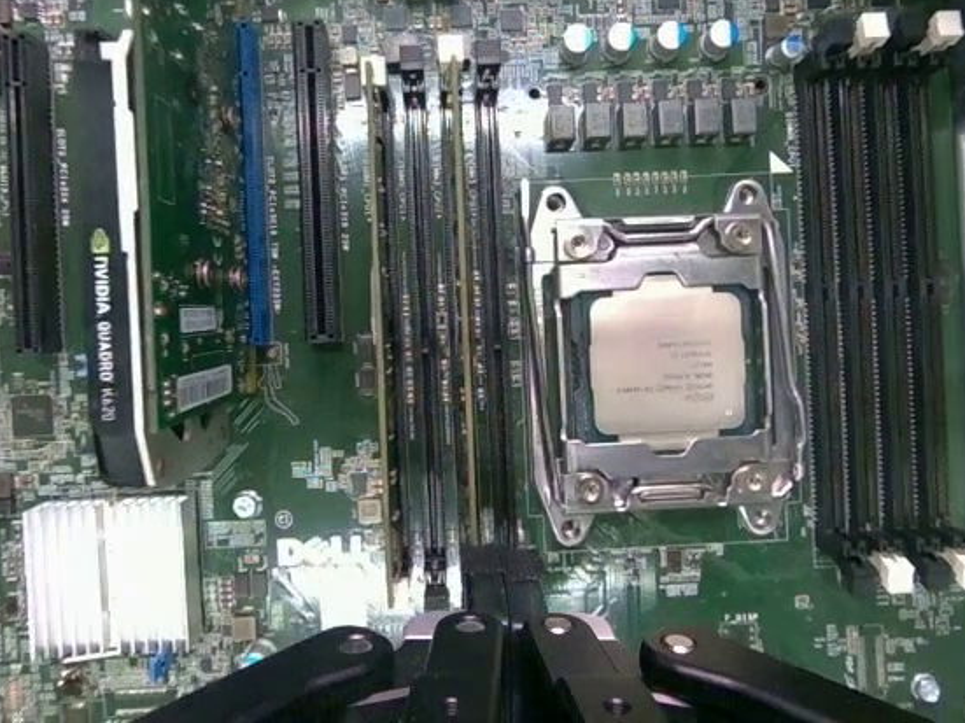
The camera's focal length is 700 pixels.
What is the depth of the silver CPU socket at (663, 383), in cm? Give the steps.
Actual size ~ 8.2 cm
Edges: (655, 217), (670, 506)
Size in pixels = sqrt((670 - 655)**2 + (506 - 217)**2) = 289 px
Distance from the camera = focal length * actual size / size in pixels = 700 * 8.2 / 289 = 19.9 cm
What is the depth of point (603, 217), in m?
0.198
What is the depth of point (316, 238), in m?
0.195
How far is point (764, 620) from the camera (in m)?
0.201
